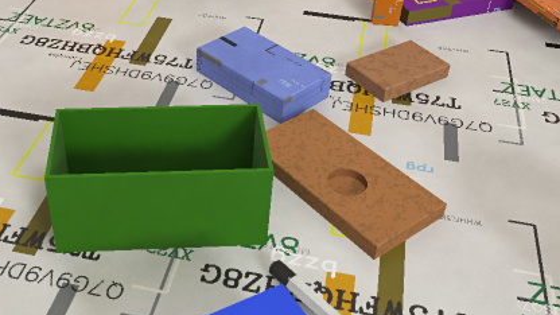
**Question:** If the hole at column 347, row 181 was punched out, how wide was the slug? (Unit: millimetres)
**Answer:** 21

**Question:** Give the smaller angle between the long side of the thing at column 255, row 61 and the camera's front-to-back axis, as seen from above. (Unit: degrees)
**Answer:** 50

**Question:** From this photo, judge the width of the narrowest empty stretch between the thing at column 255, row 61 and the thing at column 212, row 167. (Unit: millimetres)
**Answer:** 48

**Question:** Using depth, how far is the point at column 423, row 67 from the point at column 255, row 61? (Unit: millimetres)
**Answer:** 108

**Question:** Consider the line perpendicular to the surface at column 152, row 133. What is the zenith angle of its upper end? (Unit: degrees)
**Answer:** 90

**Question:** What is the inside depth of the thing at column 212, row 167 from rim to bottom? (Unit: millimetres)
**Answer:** 46

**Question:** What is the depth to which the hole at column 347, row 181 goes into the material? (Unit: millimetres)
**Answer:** 5

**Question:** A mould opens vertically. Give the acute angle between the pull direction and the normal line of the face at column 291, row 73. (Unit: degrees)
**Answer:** 0

